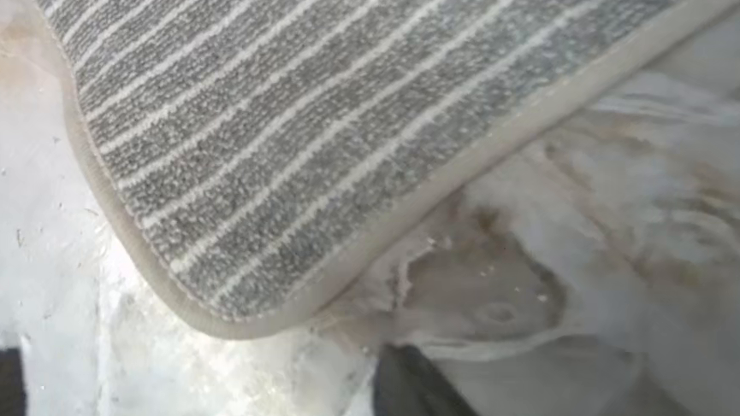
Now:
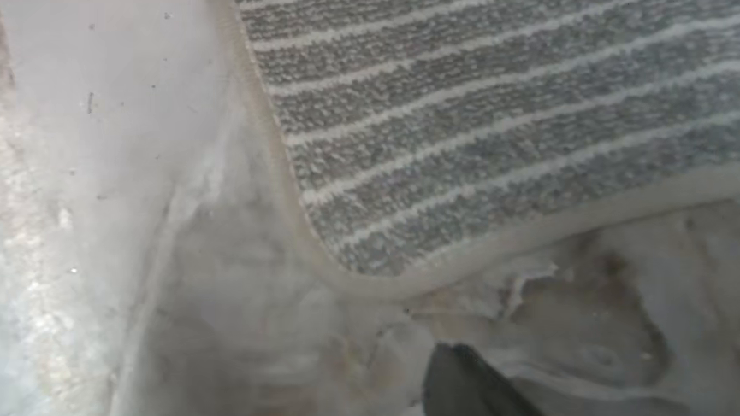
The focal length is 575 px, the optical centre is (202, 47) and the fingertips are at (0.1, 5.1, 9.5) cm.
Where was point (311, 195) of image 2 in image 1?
[177, 265]
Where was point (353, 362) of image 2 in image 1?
[279, 393]
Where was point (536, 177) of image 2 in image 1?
[374, 168]
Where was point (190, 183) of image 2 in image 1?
[108, 278]
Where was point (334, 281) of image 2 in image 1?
[228, 330]
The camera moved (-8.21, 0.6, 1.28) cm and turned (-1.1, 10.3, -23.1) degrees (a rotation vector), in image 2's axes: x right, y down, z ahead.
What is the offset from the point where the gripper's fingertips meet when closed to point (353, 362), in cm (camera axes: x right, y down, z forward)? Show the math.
In image 1: (279, 393)
Lens distortion: small
Corrected for the turn = (279, 393) rotated by (1.1, -10.3, 23.1) degrees = (38, 365)
Disparity in x = 38 − 353 = -315 px
Pixels from centre = 38 − 202 = -164 px
Depth = (focal length × move right − pixels from centre × move ahead) / disparity = (575 × (-8.21) − (-164) × 1.28) / (-315) = (-4720.75 − (-209.92)) / (-315) = -4510.83 / (-315) = 14.3 cm
Right of the camera ≈ 3.8 cm
Down from the camera ≈ 7.3 cm
Offset = (right, down, depth) − fingertips = (3.8, 7.3, 14.3) − (0.1, 5.1, 9.5) = (3.7, 2.2, 4.8) cm
Would closing now pinch that exact spot? no
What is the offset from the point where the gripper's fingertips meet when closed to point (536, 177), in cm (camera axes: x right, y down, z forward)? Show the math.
In image 1: (374, 168)
Lens distortion: small
Corrected for the turn = (374, 168) rotated by (1.1, -10.3, 23.1) degrees = (212, 189)
Disparity in x = 212 − 536 = -324 px
Pixels from centre = 212 − 202 = 10 px
Depth = (focal length × move right − pixels from centre × move ahead) / disparity = (575 × (-8.21) − 10 × 1.28) / (-324) = (-4720.75 − 12.8) / (-324) = -4733.55 / (-324) = 14.6 cm
Right of the camera ≈ 8.5 cm
Down from the camera ≈ 3.1 cm
Offset = (right, down, depth) − fingertips = (8.5, 3.1, 14.6) − (0.1, 5.1, 9.5) = (8.4, -2.0, 5.1) cm
Would closing now pinch that exact spot? no
